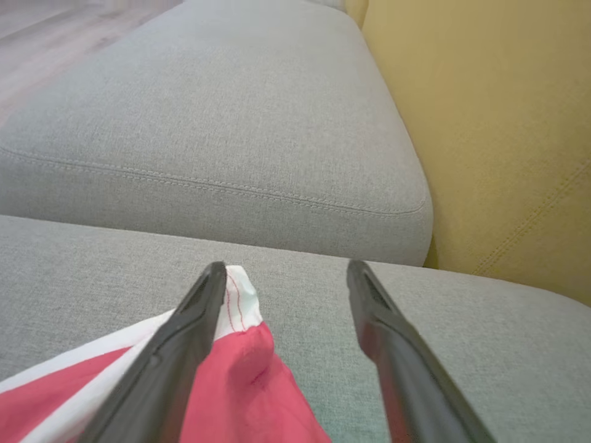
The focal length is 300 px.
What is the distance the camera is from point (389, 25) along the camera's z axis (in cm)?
83.7

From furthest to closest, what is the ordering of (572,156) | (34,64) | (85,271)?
(34,64), (572,156), (85,271)

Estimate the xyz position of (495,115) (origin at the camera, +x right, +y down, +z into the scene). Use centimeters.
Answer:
(24.3, -12.8, 38.5)

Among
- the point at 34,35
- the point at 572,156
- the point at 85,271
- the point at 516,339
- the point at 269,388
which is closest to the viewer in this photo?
the point at 269,388

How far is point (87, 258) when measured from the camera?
18.9 centimetres

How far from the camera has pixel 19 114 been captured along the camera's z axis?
34.0 cm

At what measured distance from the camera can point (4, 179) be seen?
31.4 centimetres

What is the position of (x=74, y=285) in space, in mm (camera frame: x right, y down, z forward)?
(-130, 37, 168)

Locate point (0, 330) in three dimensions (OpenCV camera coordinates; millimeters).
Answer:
(-149, 55, 138)

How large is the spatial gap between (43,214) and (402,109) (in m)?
0.622

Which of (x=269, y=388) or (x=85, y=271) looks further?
(x=85, y=271)

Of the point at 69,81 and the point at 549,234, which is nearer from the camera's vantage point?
the point at 549,234

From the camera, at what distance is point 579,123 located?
0.941 ft

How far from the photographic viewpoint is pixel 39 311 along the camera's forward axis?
0.492 ft

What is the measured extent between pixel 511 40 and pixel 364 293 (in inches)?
17.59

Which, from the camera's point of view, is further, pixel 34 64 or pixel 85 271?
pixel 34 64

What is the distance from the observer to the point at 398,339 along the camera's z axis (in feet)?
0.241

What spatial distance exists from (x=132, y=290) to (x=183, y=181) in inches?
6.90

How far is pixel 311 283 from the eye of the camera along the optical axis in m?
0.215

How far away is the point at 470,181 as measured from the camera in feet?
1.332

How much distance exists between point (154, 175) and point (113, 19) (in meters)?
2.037

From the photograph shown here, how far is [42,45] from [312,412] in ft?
6.243

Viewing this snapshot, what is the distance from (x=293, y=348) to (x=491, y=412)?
0.117 meters
